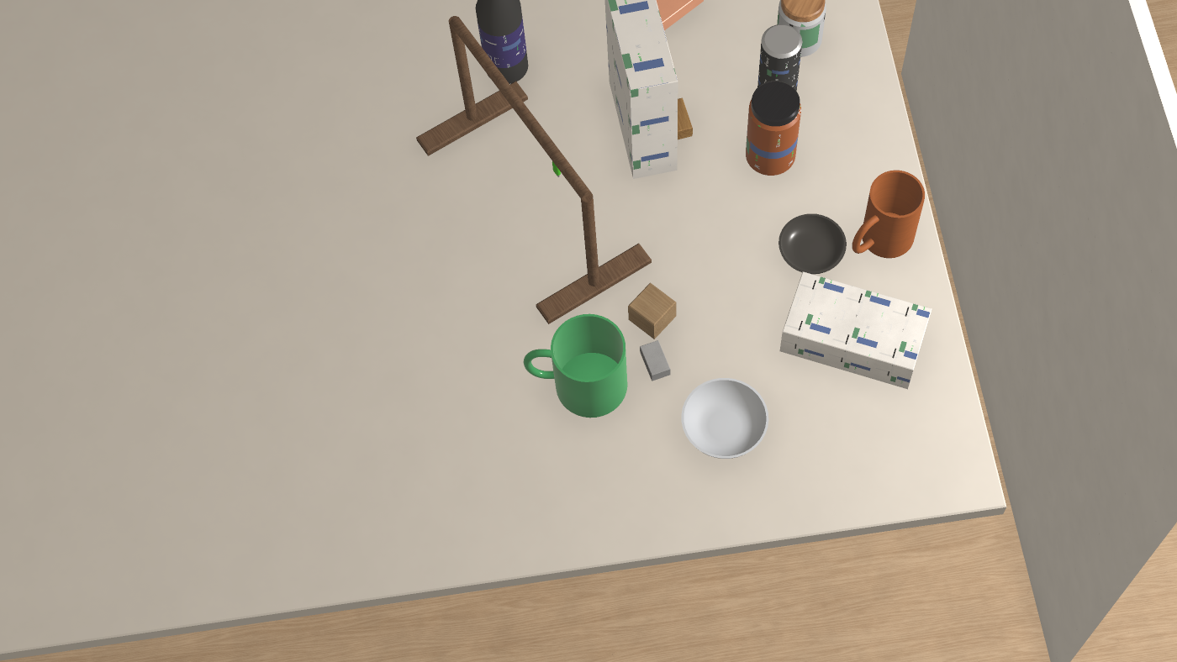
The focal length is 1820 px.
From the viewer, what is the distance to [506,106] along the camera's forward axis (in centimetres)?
247.5

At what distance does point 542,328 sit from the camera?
92.20 inches

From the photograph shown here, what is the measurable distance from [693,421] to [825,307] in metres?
0.22

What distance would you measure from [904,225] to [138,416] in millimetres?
1000

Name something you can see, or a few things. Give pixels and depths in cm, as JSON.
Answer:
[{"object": "jar", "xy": [773, 128], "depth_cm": 231.6}, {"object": "block", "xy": [655, 360], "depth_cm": 229.5}]

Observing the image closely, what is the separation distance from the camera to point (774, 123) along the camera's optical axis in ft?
7.56

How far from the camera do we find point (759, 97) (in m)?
2.32

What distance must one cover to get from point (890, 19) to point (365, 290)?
157.9cm

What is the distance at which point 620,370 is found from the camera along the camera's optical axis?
2208mm

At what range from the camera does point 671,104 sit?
228.3 cm

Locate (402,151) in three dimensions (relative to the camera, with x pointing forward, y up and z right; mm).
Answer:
(2464, 243, -253)

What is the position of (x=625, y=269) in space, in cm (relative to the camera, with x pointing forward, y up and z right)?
(236.1, 8.0, 4.8)

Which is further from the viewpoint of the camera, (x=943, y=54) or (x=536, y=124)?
(x=943, y=54)

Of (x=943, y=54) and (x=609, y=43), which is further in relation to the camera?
(x=943, y=54)

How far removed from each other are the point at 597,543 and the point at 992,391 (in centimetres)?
116.2

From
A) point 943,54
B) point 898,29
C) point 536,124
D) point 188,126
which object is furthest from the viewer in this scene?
point 898,29

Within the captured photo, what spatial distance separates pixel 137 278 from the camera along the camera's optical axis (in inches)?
94.38

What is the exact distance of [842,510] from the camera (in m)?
2.22
